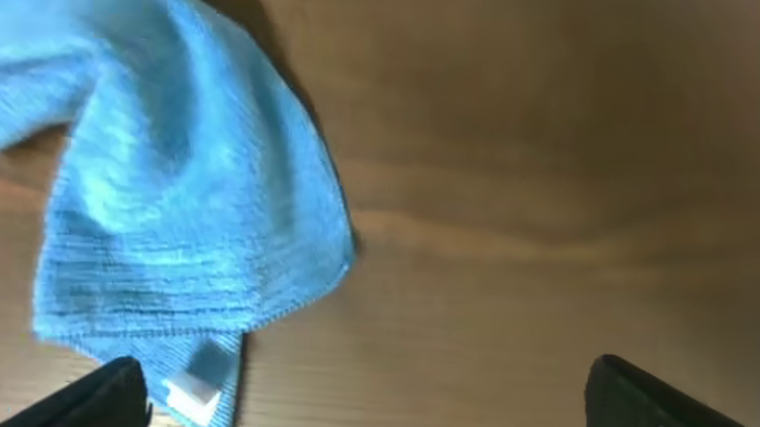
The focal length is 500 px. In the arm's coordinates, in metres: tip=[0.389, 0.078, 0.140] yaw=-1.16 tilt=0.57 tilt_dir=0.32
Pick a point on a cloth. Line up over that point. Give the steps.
Cloth: at (28, 40)
Going straight down, the gripper lands at: (341, 328)
Error right in the image ≈ -0.132 m
Error up in the image ≈ 0.118 m
Image right, in the arm's axes = (cos(yaw), sin(yaw)) = (cos(-1.16), sin(-1.16)) = (0.399, -0.917)
Image up, in the arm's axes = (-sin(yaw), cos(yaw)) = (0.917, 0.399)
Move = error right · image right + error up · image up = -0.132 · (0.399, -0.917) + 0.118 · (0.917, 0.399) = (0.056, 0.168) m
New position = tip + move = (0.389, 0.078) + (0.056, 0.168) = (0.445, 0.246) m
Length of the move = √(0.056² + 0.168²) = 0.177 m
Lined up already (within 0.02 m)? 0.177 ≥ 0.02, so no
